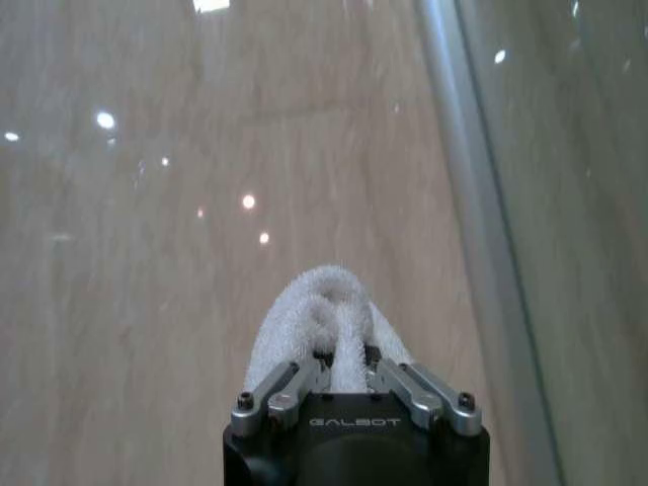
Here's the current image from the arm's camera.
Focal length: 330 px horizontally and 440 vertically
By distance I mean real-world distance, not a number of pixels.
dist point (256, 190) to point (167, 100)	13 cm
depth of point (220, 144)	37 cm
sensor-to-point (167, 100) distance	38 cm
